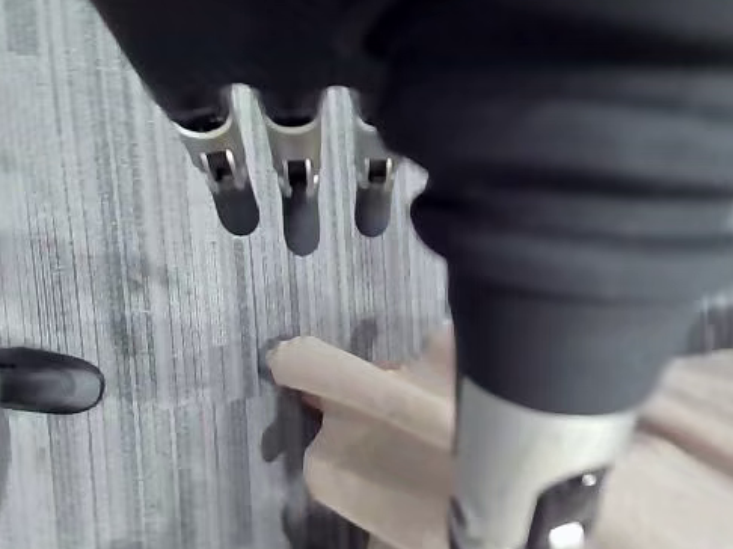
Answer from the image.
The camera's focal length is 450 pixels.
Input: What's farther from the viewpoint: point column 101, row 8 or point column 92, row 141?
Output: point column 92, row 141
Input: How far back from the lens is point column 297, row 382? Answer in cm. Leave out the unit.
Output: 49.7
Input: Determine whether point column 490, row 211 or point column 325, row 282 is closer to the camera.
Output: point column 490, row 211
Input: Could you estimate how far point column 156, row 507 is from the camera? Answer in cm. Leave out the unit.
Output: 52.8
